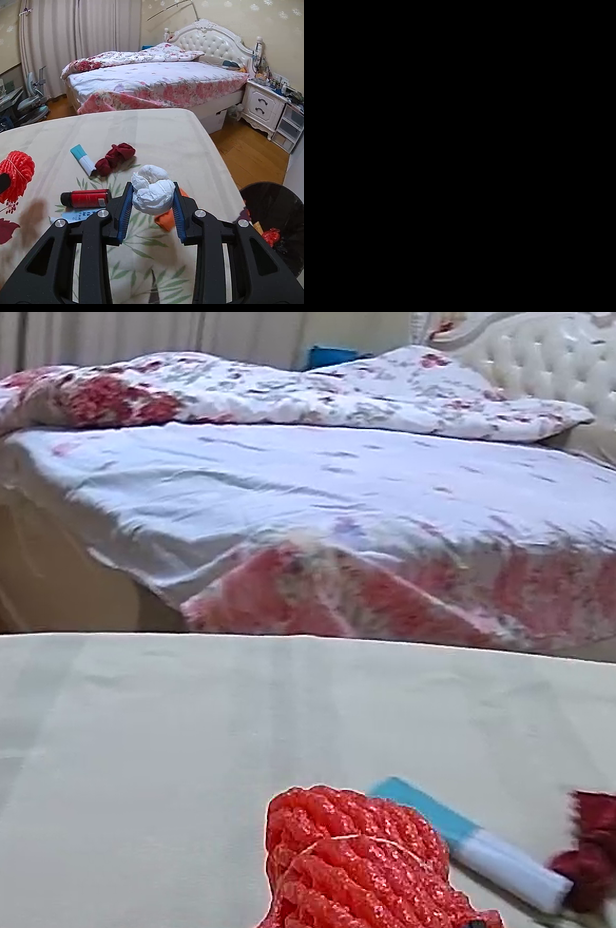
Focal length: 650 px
Q1. From this vantage point, how far off is pixel <613, 754> in centimetres? Roughly is fine.
A1. 32 centimetres

Q2. Compute the depth of pixel <611, 791> in camera coordinates. Give it in centimetres. Roughly is fine.
A2. 29 centimetres

Q3. how much farther is pixel <224, 538> compared to pixel <571, 905>
Give it in centimetres. Roughly is fine.
A3. 39 centimetres

